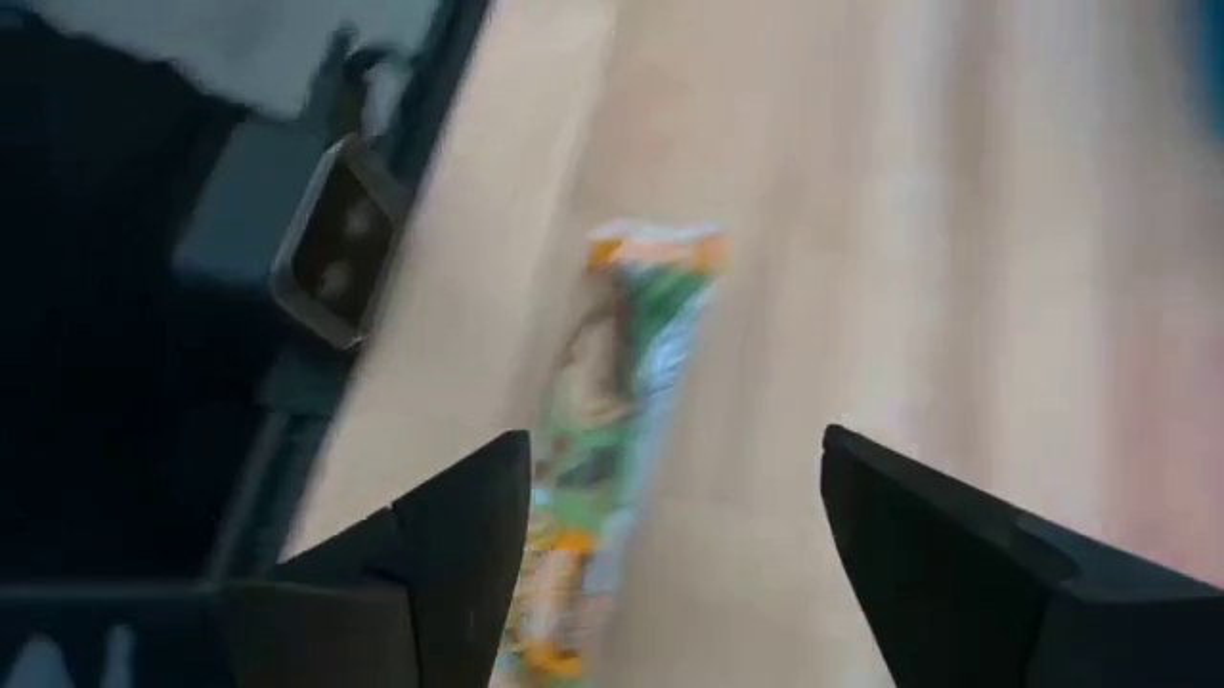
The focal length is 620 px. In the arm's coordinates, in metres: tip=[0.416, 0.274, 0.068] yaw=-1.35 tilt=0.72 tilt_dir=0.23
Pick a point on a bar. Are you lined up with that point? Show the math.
Bar: at (612, 404)
Going straight down, the gripper lands at: (652, 499)
Error right in the image ~ -0.011 m
Error up in the image ~ 0.020 m
Image right, in the arm's axes = (cos(yaw), sin(yaw)) = (cos(-1.35), sin(-1.35)) = (0.219, -0.976)
Image up, in the arm's axes = (-sin(yaw), cos(yaw)) = (0.976, 0.219)
Move = error right * image right + error up * image up = -0.011 * (0.219, -0.976) + 0.020 * (0.976, 0.219) = (0.017, 0.015) m
Goal = tip + move = (0.416, 0.274) + (0.017, 0.015) = (0.433, 0.289) m
Length of the move = sqrt(0.017**2 + 0.015**2) = 0.023 m
Lined up (within 0.02 m)? 0.023 >= 0.02, so no
